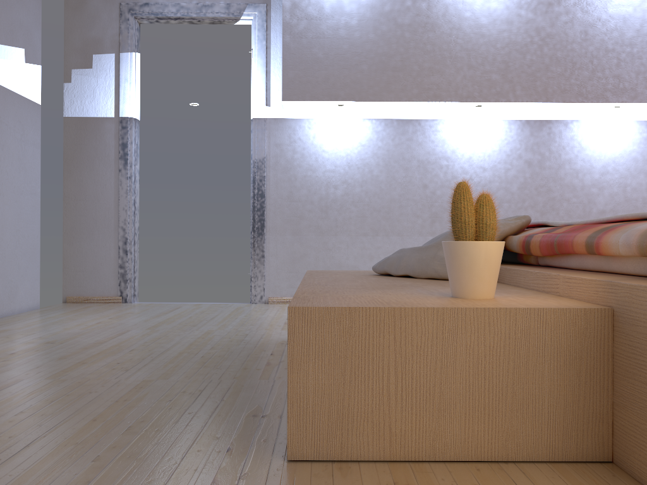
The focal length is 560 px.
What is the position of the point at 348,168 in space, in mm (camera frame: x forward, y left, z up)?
(3946, -176, 518)

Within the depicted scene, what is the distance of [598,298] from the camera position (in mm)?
1165

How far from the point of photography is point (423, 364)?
1104mm

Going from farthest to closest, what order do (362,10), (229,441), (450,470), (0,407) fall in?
(362,10) → (0,407) → (229,441) → (450,470)

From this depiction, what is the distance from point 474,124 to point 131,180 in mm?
2442

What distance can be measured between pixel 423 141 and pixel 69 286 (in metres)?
2.69

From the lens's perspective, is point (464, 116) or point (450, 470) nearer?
point (450, 470)

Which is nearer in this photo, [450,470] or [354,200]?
[450,470]

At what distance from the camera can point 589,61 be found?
3.73 m

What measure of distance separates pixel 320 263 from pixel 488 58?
5.86 feet

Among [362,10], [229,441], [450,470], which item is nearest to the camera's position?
[450,470]

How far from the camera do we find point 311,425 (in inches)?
43.4

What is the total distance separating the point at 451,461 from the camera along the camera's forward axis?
3.64 ft

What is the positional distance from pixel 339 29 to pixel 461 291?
2.89 m

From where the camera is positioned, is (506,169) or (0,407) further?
(506,169)

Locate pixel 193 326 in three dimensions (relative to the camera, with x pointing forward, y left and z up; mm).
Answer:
(2889, 673, -432)

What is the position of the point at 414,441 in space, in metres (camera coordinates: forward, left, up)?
(1.10, -0.18, -0.39)

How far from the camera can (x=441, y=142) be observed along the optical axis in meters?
3.95

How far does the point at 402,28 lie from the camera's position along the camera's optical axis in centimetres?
372

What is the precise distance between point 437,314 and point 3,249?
2.92 metres

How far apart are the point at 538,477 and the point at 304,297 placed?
1.94ft

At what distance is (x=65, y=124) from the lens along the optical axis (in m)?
3.94

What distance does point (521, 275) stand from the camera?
1.61 metres
